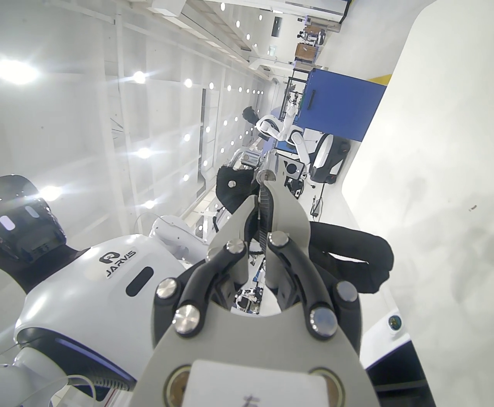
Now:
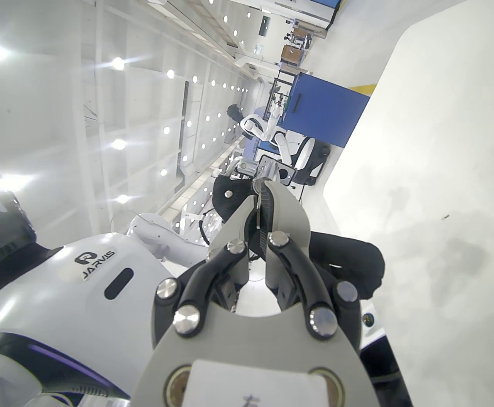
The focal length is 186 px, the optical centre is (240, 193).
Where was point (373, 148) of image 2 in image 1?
[390, 140]
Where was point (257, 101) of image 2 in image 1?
[273, 102]
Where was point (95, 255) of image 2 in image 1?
[118, 254]
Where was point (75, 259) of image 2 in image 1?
[100, 259]
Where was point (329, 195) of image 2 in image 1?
[348, 191]
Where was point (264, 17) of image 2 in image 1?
[275, 17]
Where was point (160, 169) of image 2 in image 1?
[182, 174]
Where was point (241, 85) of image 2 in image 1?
[256, 87]
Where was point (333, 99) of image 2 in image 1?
[350, 92]
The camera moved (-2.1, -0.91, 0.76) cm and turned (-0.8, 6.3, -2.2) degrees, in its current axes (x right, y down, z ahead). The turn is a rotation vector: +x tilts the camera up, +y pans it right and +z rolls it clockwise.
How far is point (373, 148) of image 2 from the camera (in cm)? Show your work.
Same point in image 1: (390, 140)
Lens distortion: too large to triangulate
Depth by eye: about 49.4 cm
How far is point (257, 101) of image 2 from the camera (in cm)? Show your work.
Same point in image 1: (273, 102)
Lens distortion: small
Without the rotation = (273, 102) rotated by (0.8, -6.3, 2.2) degrees = (256, 101)
Shift in x = 256 - 257 = -1 px, too small to triangulate
Depth by eye: about 606.9 cm
